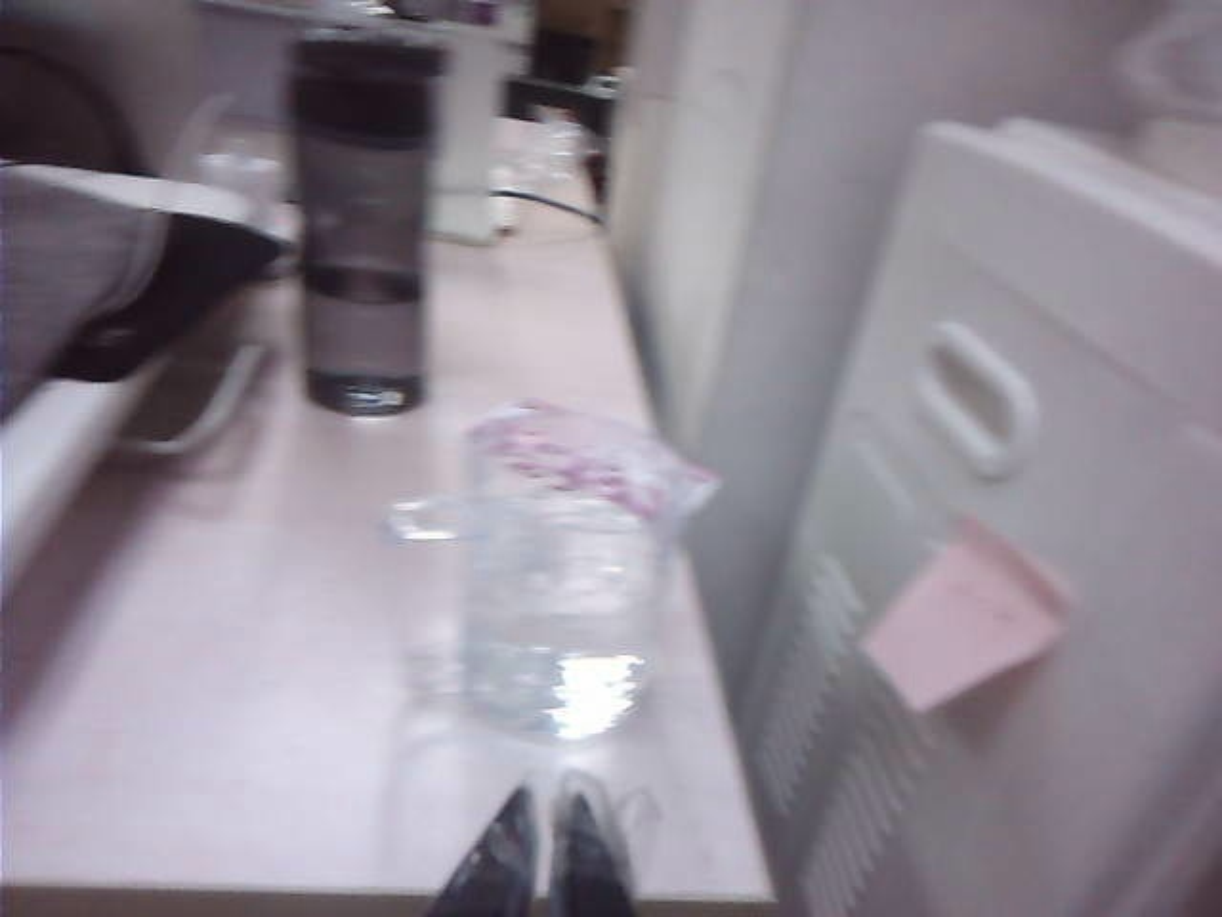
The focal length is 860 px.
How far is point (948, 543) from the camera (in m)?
0.39
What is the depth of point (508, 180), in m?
0.94
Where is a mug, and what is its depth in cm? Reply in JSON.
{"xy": [562, 574], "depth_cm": 27.4}
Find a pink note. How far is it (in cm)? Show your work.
Position in the image: (963, 610)
Endpoints: (898, 693), (1029, 562)
Apparent span = sqrt((1029 - 898)**2 + (693 - 562)**2) = 185 px
Actual span ~ 7.3 cm
Distance from the camera = focal length * actual span / apparent span = 860 * 7.3 / 185 = 33.9 cm
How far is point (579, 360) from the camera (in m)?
0.60
